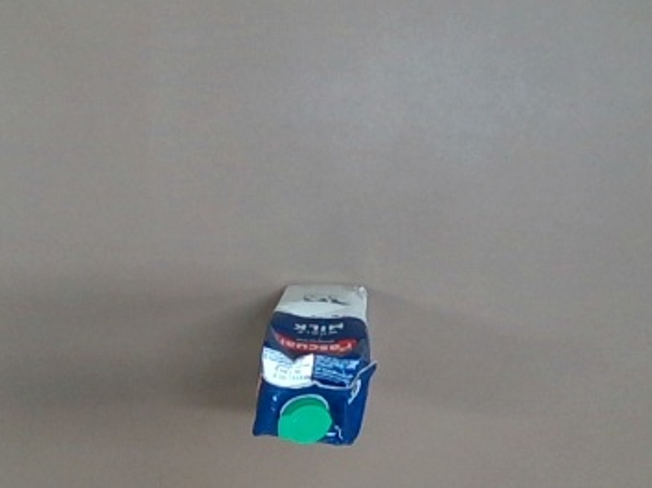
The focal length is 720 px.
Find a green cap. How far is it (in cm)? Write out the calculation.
Position in the image: (306, 420)
Endpoints: (280, 418), (330, 418)
Size in the image = 330 - 280 = 50 px
Actual size ≈ 3.2 cm
Depth = focal length × actual size / size in the image = 720 × 3.2 / 50 = 46.1 cm
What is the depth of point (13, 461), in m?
0.68
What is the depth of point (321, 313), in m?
0.55
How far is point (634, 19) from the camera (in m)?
0.60
